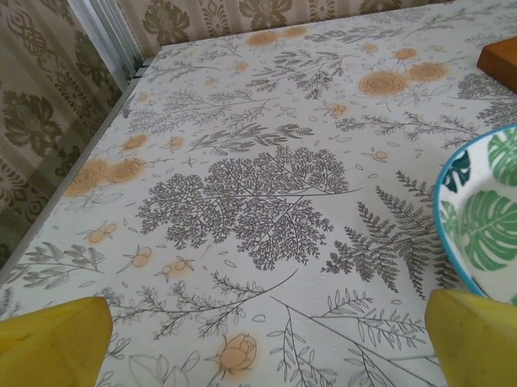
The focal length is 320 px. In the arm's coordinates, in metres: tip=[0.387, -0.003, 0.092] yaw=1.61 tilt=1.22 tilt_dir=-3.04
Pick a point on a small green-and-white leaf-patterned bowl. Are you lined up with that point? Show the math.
Small green-and-white leaf-patterned bowl: at (477, 185)
Going straight down, the gripper lands at: (296, 375)
Gap right in the picture ~ 0.099 m
Gap up in the picture ~ 0.067 m
Picture right, in the arm's axes = (cos(yaw), sin(yaw)) = (cos(1.61), sin(1.61)) = (-0.039, 0.999)
Picture up, in the arm's axes = (-sin(yaw), cos(yaw)) = (-0.999, -0.039)
Move = gap right * picture right + gap up * picture up = 0.099 * (-0.039, 0.999) + 0.067 * (-0.999, -0.039) = (-0.071, 0.096) m
New position = tip + move = (0.387, -0.003) + (-0.071, 0.096) = (0.316, 0.093) m
Distance to move = sqrt((-0.071)**2 + 0.096**2) = 0.119 m
Lined up (within 0.02 m)? 0.119 >= 0.02, so no
